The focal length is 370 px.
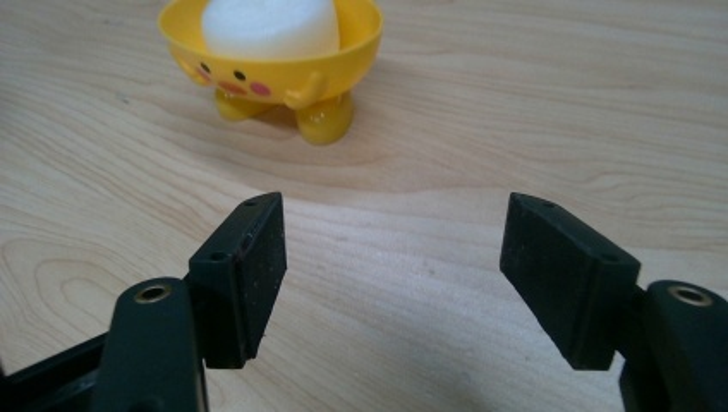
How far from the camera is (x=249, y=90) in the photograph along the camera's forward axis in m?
0.175

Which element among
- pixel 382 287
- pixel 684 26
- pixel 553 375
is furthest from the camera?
pixel 684 26

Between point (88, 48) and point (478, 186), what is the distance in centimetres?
33.1

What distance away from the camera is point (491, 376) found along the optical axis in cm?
13.0

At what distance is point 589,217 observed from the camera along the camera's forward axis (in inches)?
6.33

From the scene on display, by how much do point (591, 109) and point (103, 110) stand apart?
302 mm

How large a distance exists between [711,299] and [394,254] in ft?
0.359

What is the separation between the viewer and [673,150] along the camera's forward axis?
0.175 metres

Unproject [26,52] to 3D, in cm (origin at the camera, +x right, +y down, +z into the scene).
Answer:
(-28.5, -13.0, 31.4)

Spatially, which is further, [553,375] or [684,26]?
[684,26]

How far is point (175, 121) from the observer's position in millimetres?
234

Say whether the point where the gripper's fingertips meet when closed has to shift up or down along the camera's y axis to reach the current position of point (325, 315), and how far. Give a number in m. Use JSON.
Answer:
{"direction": "down", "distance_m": 0.037}

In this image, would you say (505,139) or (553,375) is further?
(505,139)

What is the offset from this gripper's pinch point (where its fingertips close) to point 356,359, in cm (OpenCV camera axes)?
(-1.1, 5.1, 2.6)

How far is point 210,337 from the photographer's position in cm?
7.2

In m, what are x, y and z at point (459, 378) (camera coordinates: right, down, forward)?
(0.034, 0.061, 0.131)

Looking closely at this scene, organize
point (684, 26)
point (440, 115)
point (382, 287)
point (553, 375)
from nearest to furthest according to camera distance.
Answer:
point (553, 375), point (382, 287), point (440, 115), point (684, 26)

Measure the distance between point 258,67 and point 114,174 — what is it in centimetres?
11.8

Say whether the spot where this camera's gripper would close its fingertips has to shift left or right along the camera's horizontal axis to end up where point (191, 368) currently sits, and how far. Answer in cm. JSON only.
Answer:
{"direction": "left", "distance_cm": 3.2}

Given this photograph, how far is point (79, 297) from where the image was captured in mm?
168

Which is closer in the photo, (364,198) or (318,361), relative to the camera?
(318,361)

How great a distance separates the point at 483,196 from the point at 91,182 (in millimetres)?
214

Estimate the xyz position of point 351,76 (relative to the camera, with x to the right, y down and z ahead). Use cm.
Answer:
(-0.6, -5.9, 17.1)

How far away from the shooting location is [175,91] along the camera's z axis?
0.252 m

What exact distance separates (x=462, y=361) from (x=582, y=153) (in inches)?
4.65

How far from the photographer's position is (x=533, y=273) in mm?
90

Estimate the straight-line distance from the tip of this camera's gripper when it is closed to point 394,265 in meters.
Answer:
0.050
